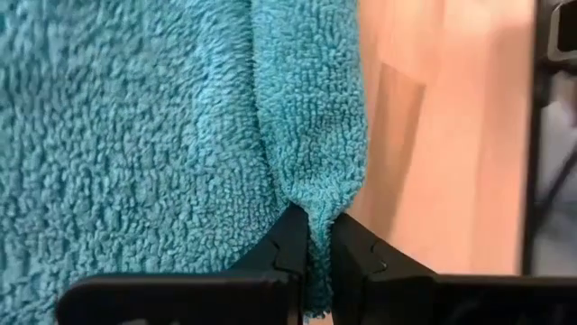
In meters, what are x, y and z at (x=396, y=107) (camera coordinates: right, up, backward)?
(0.049, 0.027, -0.135)

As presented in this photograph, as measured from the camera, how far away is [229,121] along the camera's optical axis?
0.339 ft

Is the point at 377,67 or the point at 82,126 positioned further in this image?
the point at 377,67

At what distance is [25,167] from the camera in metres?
0.08

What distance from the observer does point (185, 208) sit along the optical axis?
0.327 ft

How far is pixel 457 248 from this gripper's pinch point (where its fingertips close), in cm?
9.0

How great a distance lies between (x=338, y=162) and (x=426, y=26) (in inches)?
3.88

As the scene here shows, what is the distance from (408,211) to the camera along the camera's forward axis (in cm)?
13.7

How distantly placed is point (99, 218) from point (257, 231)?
0.167 feet

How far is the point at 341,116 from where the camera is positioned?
0.333 feet

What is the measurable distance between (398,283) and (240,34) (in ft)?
0.31

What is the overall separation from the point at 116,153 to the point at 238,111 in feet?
0.14

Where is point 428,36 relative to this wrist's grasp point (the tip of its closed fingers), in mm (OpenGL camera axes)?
(60, 84, -37)

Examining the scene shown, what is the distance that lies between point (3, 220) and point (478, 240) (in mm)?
201

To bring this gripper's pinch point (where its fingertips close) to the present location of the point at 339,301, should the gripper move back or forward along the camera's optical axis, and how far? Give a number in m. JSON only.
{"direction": "back", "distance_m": 0.034}

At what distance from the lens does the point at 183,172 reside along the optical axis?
10.0cm

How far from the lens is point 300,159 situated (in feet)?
0.33

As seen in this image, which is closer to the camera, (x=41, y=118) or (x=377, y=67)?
(x=41, y=118)

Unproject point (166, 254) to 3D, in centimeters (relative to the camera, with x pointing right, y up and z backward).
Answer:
(-4.2, -3.0, -9.7)

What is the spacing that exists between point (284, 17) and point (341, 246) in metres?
0.08

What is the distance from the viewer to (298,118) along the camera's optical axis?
101 millimetres

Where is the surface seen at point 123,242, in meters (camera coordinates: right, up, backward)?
(-0.055, -0.025, -0.094)

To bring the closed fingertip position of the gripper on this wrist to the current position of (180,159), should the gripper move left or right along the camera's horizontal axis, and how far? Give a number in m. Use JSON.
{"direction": "left", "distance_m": 0.048}

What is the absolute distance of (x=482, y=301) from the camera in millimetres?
36
